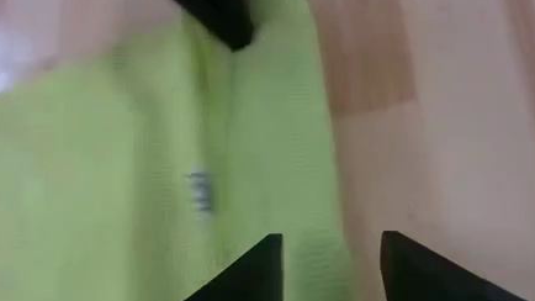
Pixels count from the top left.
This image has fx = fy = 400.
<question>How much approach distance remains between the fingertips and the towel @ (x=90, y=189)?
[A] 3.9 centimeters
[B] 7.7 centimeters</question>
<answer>[B] 7.7 centimeters</answer>
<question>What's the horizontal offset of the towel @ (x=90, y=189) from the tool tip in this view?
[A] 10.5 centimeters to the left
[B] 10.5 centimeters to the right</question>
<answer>[A] 10.5 centimeters to the left</answer>
